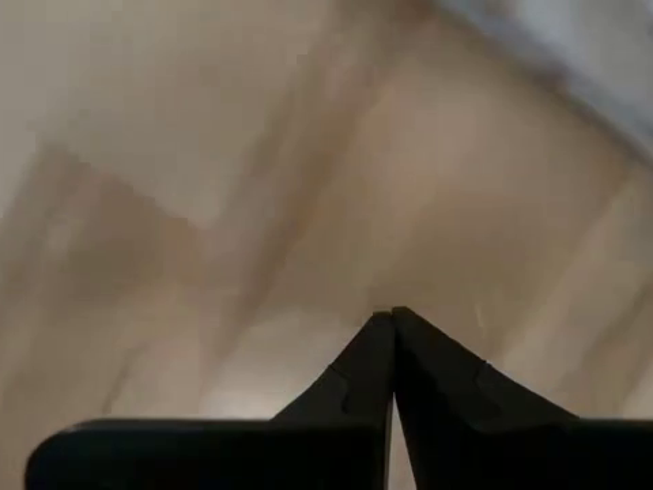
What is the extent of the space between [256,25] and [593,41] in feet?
0.281

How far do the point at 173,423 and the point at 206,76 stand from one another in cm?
9.2

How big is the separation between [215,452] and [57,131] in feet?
0.330

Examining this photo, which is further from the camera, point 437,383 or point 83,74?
point 83,74

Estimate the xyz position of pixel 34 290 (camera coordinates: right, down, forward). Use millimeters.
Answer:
(-73, 11, 114)

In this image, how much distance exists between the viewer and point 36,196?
0.110 m

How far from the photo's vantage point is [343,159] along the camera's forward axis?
0.112m

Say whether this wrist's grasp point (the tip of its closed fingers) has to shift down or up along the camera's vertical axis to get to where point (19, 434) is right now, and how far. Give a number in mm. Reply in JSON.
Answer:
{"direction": "down", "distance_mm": 31}

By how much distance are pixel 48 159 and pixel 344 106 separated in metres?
0.072

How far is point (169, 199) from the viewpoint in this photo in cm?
11.2

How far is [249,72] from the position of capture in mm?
107

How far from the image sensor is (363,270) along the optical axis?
4.63 inches

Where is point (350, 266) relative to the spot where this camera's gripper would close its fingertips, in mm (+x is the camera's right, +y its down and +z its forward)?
(-11, -14, 9)

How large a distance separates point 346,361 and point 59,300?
82mm

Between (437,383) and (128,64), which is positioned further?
(128,64)

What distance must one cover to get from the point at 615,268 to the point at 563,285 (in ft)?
0.053

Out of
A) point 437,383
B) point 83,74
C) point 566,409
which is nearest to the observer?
point 437,383

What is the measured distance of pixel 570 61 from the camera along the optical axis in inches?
4.32

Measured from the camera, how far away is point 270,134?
0.110 metres

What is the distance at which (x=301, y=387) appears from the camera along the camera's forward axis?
12.3 centimetres

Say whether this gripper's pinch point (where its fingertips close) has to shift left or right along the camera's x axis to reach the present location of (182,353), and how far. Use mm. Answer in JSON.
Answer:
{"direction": "left", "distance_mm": 55}

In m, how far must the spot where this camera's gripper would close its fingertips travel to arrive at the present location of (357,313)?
0.014

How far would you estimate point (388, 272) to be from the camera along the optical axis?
11.8cm

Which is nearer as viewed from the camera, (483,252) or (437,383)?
(437,383)

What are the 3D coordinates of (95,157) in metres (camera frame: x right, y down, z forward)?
(-0.055, -0.021, 0.109)

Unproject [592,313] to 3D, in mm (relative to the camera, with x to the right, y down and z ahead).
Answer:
(78, 20, 123)

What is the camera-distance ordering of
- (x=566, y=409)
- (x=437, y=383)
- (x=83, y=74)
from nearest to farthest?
1. (x=437, y=383)
2. (x=83, y=74)
3. (x=566, y=409)
